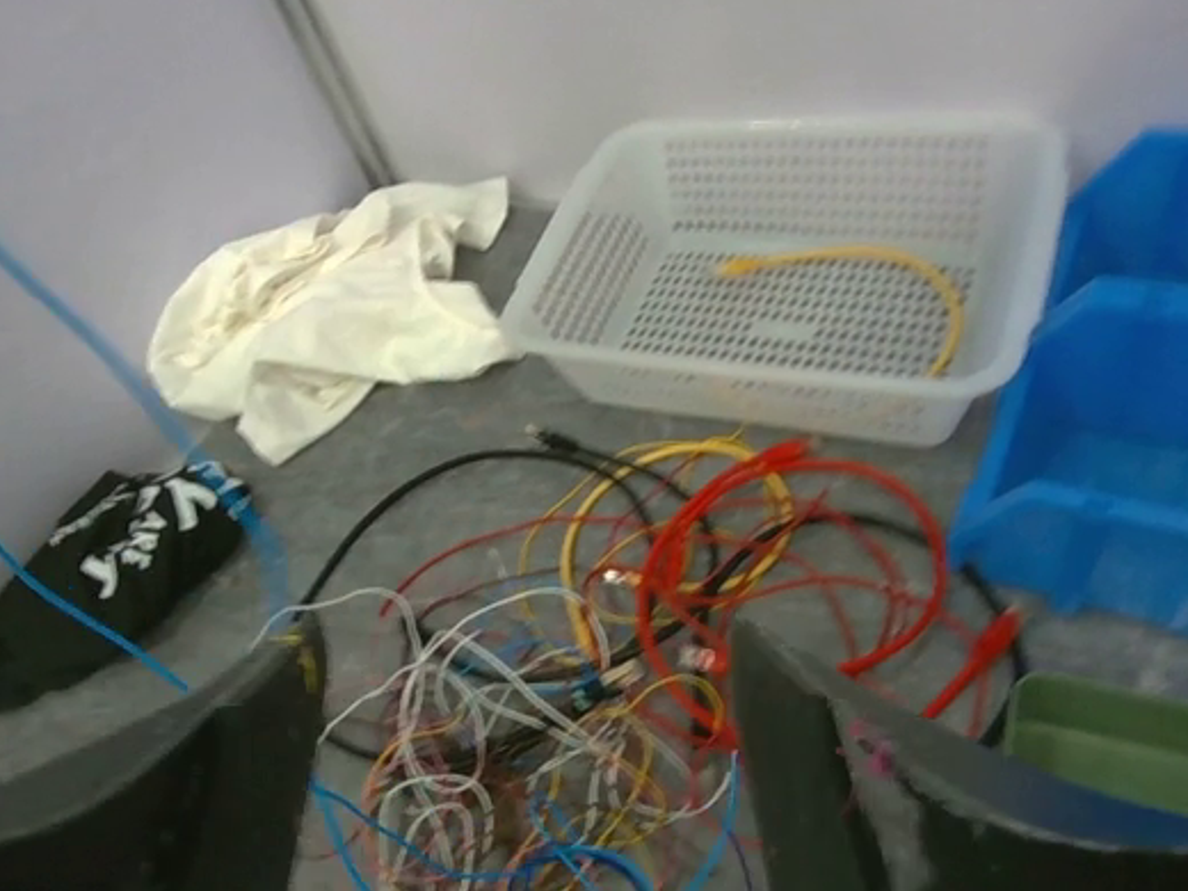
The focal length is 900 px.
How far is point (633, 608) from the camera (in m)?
0.60
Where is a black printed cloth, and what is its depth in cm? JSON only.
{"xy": [140, 540], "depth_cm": 70.4}
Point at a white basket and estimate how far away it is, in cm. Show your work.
Location: (825, 346)
Opposite edges: (552, 226), (1041, 292)
Span in the image = √((1041 − 552)² + (292 − 226)²) = 493 px
Physical span ≈ 35.3 cm
Distance from the camera = focal length × physical span ÷ span in the image = 900 × 35.3 ÷ 493 = 64.4 cm
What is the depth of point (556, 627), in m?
0.62
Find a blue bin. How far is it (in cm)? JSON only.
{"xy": [1150, 446], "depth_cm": 55.9}
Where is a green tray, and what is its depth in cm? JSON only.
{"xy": [1150, 750], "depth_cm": 46.3}
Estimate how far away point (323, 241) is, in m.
0.88
